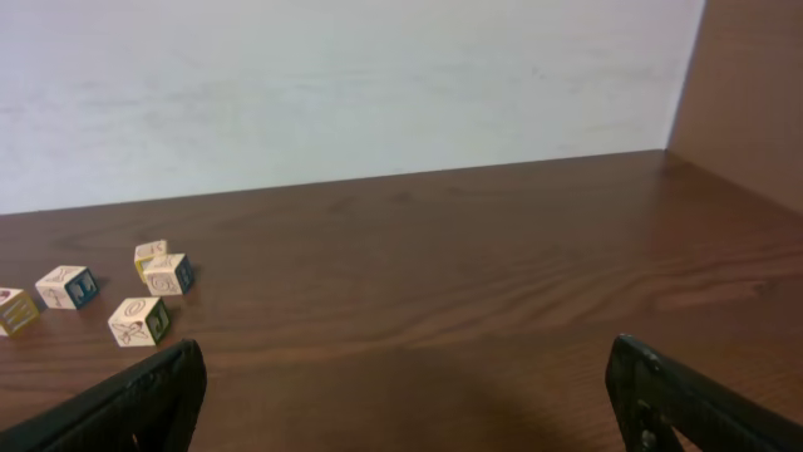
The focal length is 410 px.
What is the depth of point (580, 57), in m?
0.58
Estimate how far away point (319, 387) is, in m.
0.30
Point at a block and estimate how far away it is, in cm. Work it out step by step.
Position in the image: (141, 318)
Edges: (138, 297), (140, 345)
Size in pixels = sqrt((140 - 138)**2 + (345 - 297)**2) = 48 px
Physical size ~ 4.0 cm
Depth = focal length * physical size / size in pixels = 410 * 4.0 / 48 = 34.2 cm
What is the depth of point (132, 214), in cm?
54.5
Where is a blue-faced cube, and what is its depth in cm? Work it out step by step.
Position in the image: (168, 271)
Edges: (166, 255), (172, 294)
Size in pixels = sqrt((172 - 166)**2 + (294 - 255)**2) = 39 px
Physical size ~ 3.9 cm
Depth = focal length * physical size / size in pixels = 410 * 3.9 / 39 = 41.0 cm
